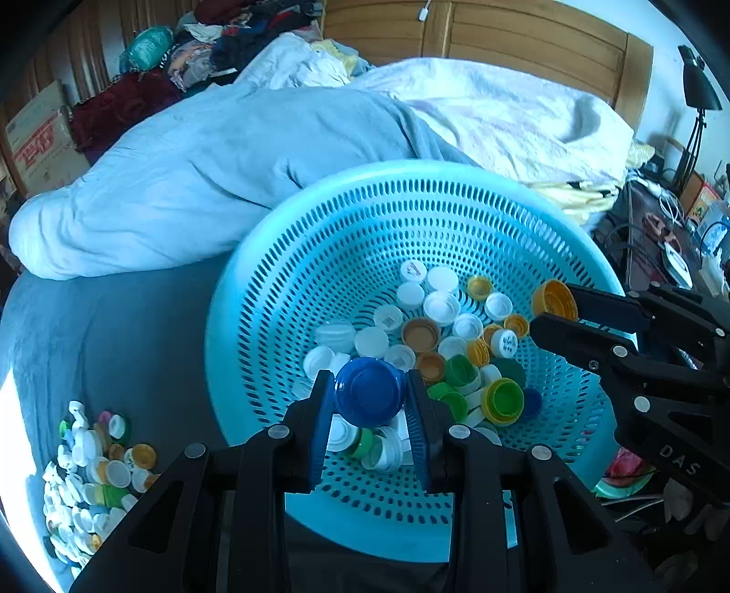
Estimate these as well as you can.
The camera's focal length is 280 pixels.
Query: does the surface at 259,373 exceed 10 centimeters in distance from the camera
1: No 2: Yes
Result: 2
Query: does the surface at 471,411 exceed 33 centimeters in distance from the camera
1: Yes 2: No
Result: 2
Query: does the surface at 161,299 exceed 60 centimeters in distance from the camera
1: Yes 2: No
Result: 2
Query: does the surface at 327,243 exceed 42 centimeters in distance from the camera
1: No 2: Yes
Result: 1
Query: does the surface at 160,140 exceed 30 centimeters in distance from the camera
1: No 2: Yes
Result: 2
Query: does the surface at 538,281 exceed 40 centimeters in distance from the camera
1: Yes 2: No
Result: 2
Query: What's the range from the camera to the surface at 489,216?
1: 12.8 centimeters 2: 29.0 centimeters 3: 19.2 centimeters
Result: 2
